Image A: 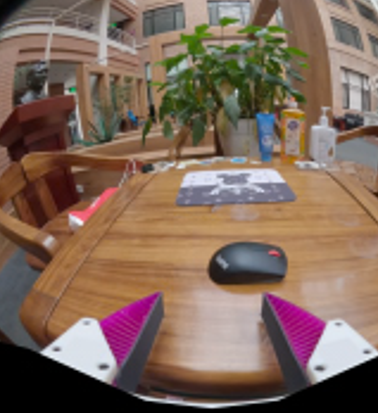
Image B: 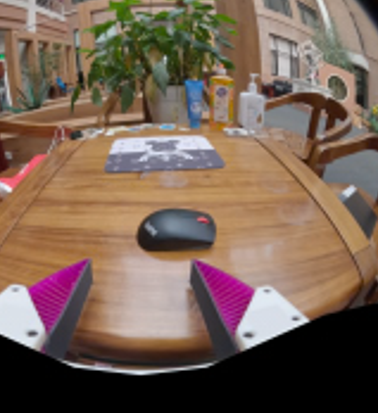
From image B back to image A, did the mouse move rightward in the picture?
yes

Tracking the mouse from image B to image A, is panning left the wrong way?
yes

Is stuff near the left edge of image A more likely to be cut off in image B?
yes

